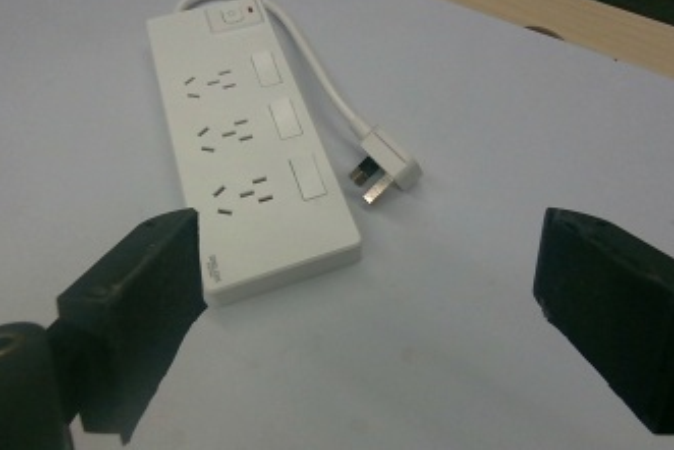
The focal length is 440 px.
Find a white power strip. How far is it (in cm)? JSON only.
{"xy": [247, 145], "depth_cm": 26.4}
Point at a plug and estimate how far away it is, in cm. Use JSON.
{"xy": [381, 165], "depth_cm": 25.1}
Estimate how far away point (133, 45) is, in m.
0.338
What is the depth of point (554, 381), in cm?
22.5
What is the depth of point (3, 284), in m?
0.248
